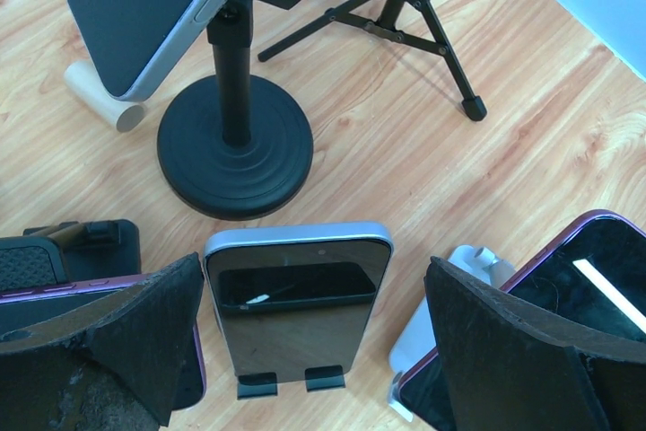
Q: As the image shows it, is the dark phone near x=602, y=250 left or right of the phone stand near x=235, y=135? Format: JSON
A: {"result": "right"}
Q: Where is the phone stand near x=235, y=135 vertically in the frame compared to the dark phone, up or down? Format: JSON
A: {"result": "up"}
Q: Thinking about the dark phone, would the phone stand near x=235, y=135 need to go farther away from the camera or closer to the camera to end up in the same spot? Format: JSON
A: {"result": "closer"}
